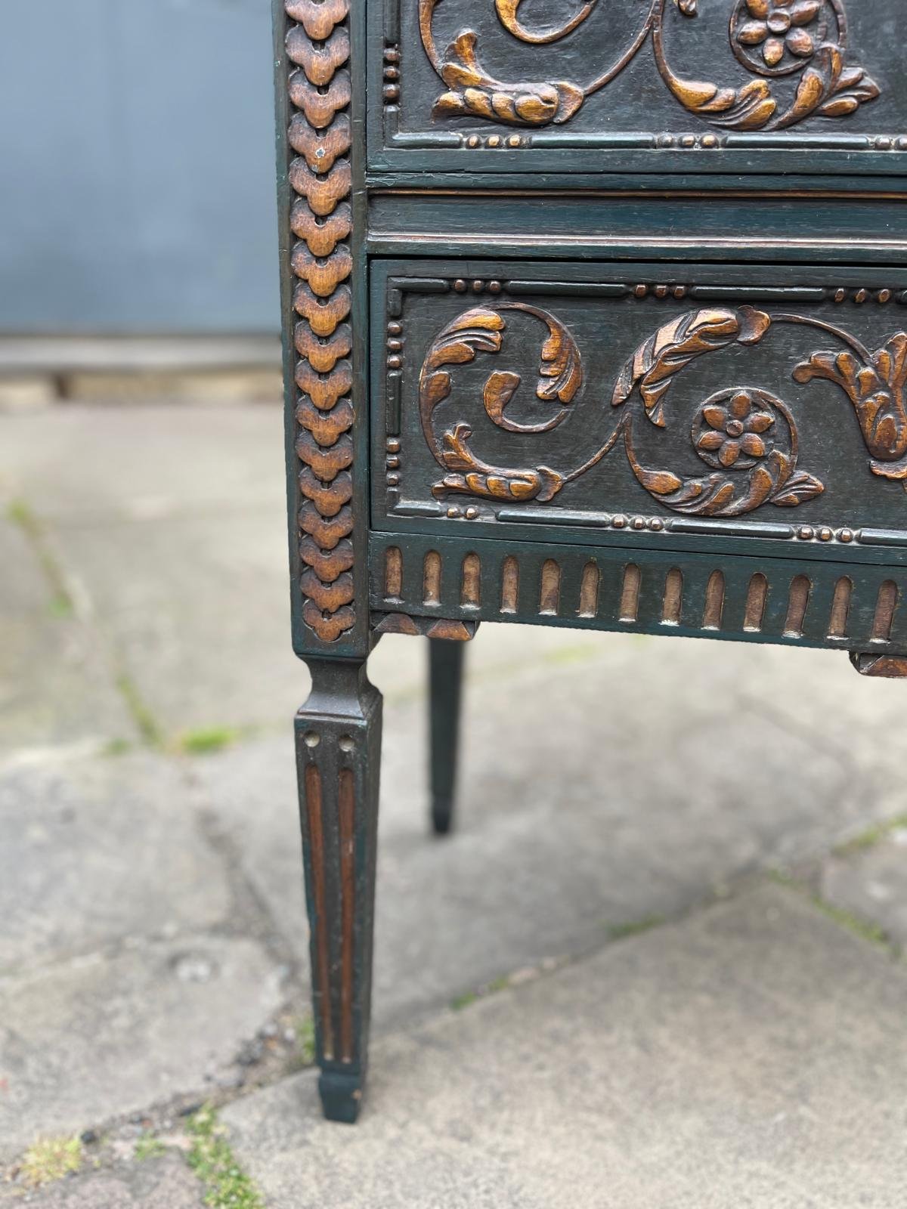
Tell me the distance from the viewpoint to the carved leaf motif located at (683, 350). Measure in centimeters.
Approx. 80.9 cm.
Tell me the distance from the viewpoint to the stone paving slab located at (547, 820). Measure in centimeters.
Approx. 131.8 cm.
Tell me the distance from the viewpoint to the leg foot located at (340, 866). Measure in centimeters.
Approx. 92.8 cm.
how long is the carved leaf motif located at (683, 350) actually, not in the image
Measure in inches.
Approx. 3.3 in.
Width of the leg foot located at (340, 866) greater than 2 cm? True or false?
True.
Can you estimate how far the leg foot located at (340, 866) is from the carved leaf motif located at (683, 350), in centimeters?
Approx. 34.9 cm.
